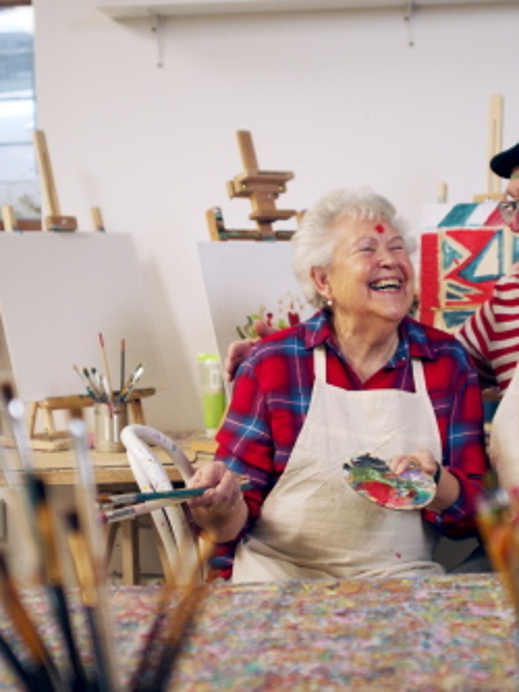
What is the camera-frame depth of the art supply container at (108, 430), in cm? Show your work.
Opposite edges: (107, 403), (107, 452)
Actual size across the line of sight ≈ 13.1 cm
Apparent size = 452 − 403 = 49 px
Focal length ≈ 1190 px
Depth = focal length × actual size ÷ apparent size = 1190 × 13.1 ÷ 49 = 318.1 cm
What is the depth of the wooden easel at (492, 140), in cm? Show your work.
Opposite edges: (502, 96), (487, 200)
Actual size across the line of sight ≈ 30.8 cm
Apparent size = √((502 − 487)² + (200 − 96)²) = 105 px
Depth = focal length × actual size ÷ apparent size = 1190 × 30.8 ÷ 105 = 349.1 cm
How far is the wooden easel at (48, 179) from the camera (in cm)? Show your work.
Opposite edges: (41, 130), (52, 232)
Actual size across the line of sight ≈ 30.6 cm
Apparent size = √((52 − 41)² + (232 − 130)²) = 103 px
Depth = focal length × actual size ÷ apparent size = 1190 × 30.6 ÷ 103 = 353.5 cm
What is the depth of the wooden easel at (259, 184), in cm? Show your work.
Opposite edges: (237, 130), (291, 218)
Actual size across the line of sight ≈ 29.7 cm
Apparent size = √((291 − 237)² + (218 − 130)²) = 103 px
Depth = focal length × actual size ÷ apparent size = 1190 × 29.7 ÷ 103 = 343.1 cm
